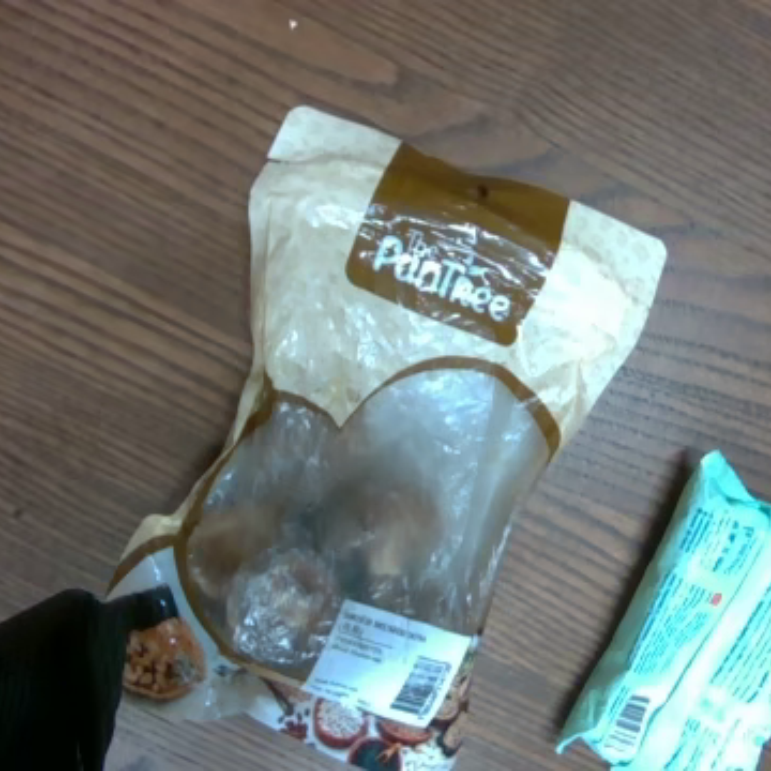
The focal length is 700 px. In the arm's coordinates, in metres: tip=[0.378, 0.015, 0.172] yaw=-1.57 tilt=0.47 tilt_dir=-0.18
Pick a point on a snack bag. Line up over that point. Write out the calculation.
Snack bag: pixel (455, 290)
Going straight down, the gripper lands at: (403, 486)
Error right in the image ≈ 0.018 m
Error up in the image ≈ 0.070 m
Image right, in the arm's axes = (cos(yaw), sin(yaw)) = (cos(-1.57), sin(-1.57)) = (0.001, -1.000)
Image up, in the arm's axes = (-sin(yaw), cos(yaw)) = (1.000, 0.001)
Move = error right × image right + error up × image up = 0.018 × (0.001, -1.000) + 0.070 × (1.000, 0.001) = (0.070, -0.018) m
Goal = tip + move = (0.378, 0.015) + (0.070, -0.018) = (0.448, -0.003) m
Length of the move = √(0.070² + (-0.018)²) = 0.072 m
Already lined up (within 0.02 m)? 0.072 ≥ 0.02, so no
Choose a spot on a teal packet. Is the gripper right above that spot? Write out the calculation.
Teal packet: pixel (679, 709)
Going straight down, the gripper lands at: (403, 486)
Error right in the image ≈ 0.106 m
Error up in the image ≈ -0.087 m
Image right, in the arm's axes = (cos(yaw), sin(yaw)) = (cos(-1.57), sin(-1.57)) = (0.001, -1.000)
Image up, in the arm's axes = (-sin(yaw), cos(yaw)) = (1.000, 0.001)
Move = error right × image right + error up × image up = 0.106 × (0.001, -1.000) + (-0.087) × (1.000, 0.001) = (-0.087, -0.106) m
Goal = tip + move = (0.378, 0.015) + (-0.087, -0.106) = (0.291, -0.091) m
Length of the move = √((-0.087)² + (-0.106)²) = 0.137 m
Lined up (within 0.02 m)? 0.137 ≥ 0.02, so no
